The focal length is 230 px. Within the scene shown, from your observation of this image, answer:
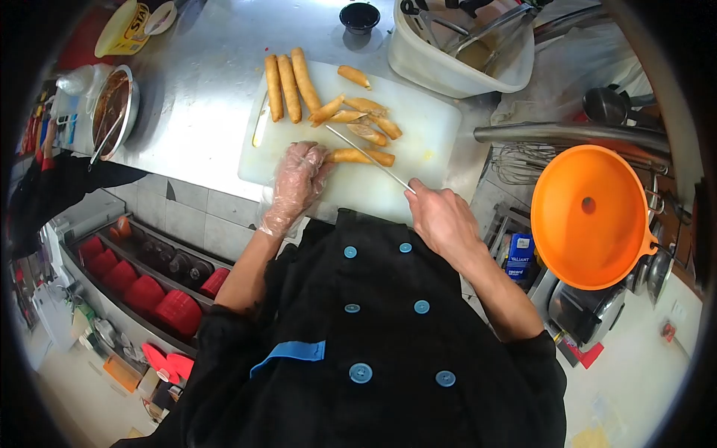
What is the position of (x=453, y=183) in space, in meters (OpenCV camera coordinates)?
(0.192, -0.107, 0.433)

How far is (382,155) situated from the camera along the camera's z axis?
380 millimetres

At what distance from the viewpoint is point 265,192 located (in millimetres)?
379

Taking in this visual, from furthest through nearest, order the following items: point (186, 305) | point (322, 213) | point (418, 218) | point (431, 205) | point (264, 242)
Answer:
point (186, 305)
point (322, 213)
point (264, 242)
point (418, 218)
point (431, 205)

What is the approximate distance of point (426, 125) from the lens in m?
0.381

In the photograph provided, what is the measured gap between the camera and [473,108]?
1.221ft

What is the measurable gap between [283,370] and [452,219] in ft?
0.845

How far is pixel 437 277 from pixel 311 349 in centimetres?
20.5

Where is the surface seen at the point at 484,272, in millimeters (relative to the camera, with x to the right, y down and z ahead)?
(170, 50, 276)

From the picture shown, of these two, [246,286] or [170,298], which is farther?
[170,298]

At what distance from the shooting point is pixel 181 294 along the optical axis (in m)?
0.959

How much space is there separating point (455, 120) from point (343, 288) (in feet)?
1.216

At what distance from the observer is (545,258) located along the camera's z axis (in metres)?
0.191

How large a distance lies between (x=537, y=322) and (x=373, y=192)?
1.235ft

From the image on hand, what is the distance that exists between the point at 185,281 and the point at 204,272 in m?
0.210

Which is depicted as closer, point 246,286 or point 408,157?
point 246,286

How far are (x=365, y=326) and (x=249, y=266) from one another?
221mm

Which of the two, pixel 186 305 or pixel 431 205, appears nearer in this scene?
pixel 431 205

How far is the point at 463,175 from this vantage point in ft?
1.413

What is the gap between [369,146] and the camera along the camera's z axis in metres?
0.391

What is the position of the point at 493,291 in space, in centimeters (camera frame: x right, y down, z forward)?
(18.9, 7.8, 27.7)

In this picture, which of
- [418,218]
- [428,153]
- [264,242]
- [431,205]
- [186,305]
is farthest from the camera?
[186,305]

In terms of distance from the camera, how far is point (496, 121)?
373 mm
